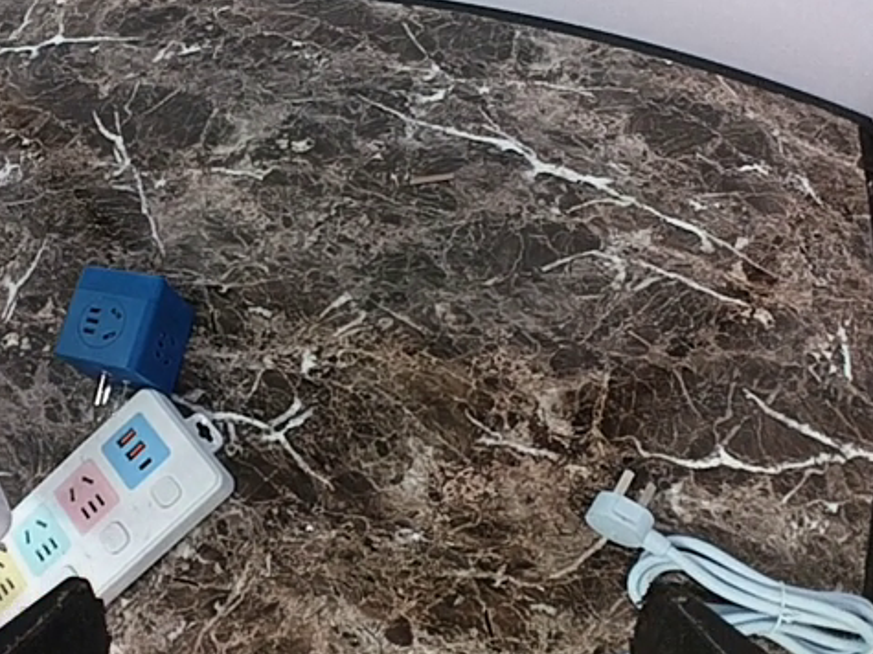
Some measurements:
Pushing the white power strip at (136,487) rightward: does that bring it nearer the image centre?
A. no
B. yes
B. yes
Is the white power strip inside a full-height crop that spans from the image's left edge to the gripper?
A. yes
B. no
A. yes
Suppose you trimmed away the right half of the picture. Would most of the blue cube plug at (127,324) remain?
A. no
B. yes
B. yes
